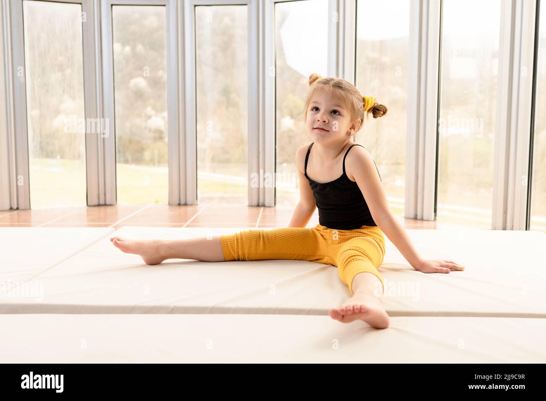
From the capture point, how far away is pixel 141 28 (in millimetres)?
4406

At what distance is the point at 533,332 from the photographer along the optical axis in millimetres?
971

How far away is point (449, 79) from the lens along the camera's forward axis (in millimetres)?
3418

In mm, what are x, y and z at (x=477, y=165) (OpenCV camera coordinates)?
(1405, -238, 3275)

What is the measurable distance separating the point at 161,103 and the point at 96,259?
316 cm

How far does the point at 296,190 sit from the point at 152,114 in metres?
1.55

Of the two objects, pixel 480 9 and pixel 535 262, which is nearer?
pixel 535 262

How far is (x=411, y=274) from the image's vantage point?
140 cm

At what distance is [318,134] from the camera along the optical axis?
1526 millimetres

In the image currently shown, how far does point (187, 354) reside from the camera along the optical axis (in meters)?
0.88

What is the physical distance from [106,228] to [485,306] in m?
1.56

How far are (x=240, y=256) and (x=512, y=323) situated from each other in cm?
85

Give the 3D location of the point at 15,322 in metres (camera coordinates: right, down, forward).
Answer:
(-0.56, 0.26, 1.03)

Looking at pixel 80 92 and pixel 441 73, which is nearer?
pixel 441 73

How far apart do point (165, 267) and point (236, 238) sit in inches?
10.1

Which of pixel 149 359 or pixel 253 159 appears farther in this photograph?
pixel 253 159

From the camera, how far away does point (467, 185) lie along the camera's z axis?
3.37m

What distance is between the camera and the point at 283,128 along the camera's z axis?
4.43 m

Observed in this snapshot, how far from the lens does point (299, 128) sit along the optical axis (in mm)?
4391

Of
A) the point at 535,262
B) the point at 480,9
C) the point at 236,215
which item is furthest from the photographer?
the point at 236,215

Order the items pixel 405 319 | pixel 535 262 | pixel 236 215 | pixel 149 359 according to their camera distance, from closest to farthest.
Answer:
pixel 149 359 < pixel 405 319 < pixel 535 262 < pixel 236 215

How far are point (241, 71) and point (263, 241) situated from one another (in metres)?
3.19

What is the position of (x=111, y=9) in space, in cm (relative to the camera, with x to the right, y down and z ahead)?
(-148, -175, 436)
